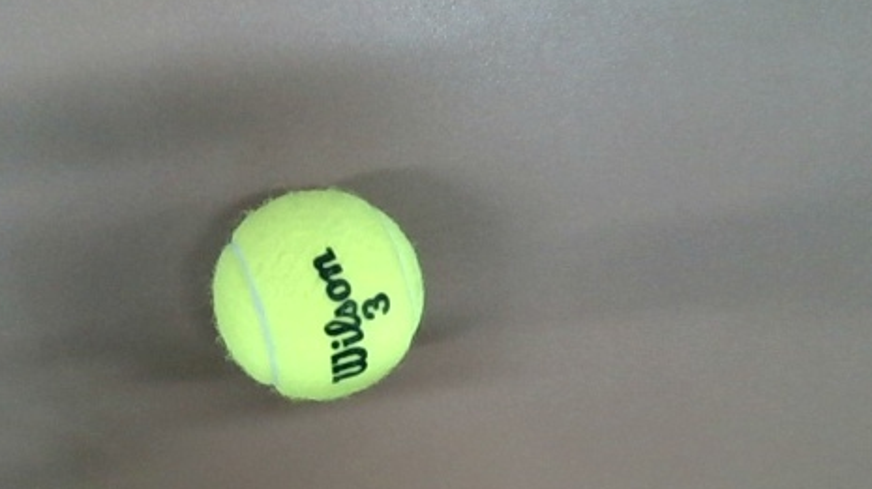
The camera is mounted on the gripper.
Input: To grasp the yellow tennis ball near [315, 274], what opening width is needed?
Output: 2.5 inches
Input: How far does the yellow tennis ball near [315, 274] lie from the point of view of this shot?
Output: 8.2 inches
